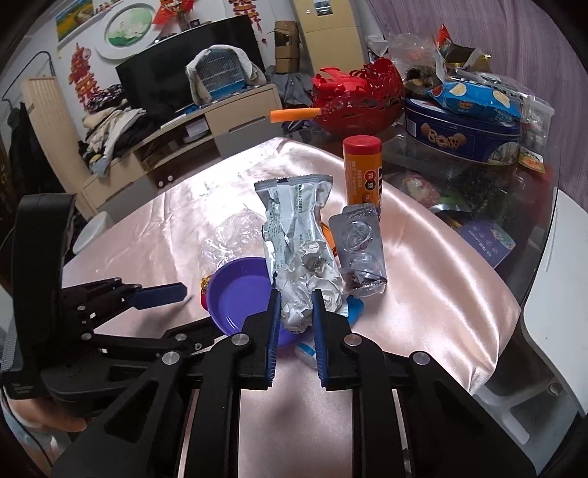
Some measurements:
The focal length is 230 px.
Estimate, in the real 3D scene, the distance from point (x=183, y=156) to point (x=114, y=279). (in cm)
151.0 centimetres
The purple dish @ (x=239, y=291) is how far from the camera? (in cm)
16.3 centimetres
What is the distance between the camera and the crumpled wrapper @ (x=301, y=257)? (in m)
0.136 metres
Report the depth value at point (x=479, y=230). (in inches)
12.4 inches
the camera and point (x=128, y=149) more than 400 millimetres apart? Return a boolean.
True
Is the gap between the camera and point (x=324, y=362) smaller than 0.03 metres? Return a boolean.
False
